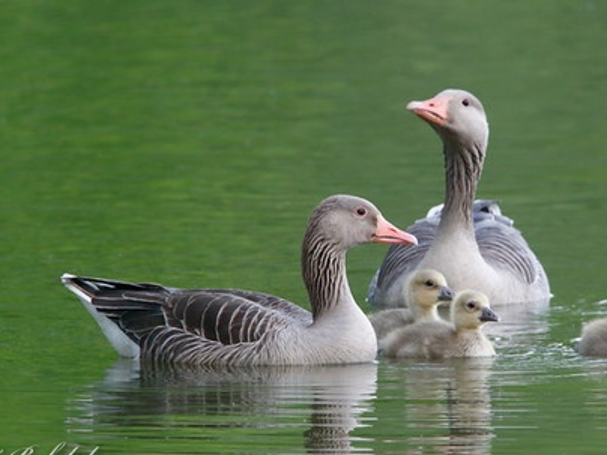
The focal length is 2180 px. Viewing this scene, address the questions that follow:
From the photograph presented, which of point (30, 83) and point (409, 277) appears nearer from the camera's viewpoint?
point (409, 277)

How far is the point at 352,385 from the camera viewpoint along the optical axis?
1445 cm

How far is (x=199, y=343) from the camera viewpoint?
49.7ft

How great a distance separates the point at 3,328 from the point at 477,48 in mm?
16390

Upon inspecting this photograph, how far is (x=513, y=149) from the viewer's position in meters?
24.3

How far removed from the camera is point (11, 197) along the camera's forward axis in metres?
21.9

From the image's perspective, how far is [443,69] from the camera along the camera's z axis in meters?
29.8

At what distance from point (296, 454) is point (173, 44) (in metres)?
21.1

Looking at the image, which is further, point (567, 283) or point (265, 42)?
point (265, 42)

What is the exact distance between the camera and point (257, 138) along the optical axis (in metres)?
25.0

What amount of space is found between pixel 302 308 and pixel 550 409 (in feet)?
11.0

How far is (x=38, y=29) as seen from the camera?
113ft

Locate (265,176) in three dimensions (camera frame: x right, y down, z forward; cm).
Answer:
(-40, -53, 2256)

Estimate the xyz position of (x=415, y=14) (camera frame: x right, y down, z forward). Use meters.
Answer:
(1.80, -3.44, 35.19)

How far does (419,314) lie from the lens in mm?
16236

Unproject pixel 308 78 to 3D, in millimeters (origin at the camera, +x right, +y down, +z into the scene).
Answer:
(72, -2027, 29770)

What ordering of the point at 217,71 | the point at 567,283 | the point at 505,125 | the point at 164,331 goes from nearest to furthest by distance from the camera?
the point at 164,331 < the point at 567,283 < the point at 505,125 < the point at 217,71

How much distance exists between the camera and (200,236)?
64.5 feet

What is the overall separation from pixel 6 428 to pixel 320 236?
3005 mm

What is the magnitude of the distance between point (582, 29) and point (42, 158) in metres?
12.0

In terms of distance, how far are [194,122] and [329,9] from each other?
9.89 m

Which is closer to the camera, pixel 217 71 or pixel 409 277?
pixel 409 277

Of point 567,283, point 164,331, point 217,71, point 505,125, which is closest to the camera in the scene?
point 164,331
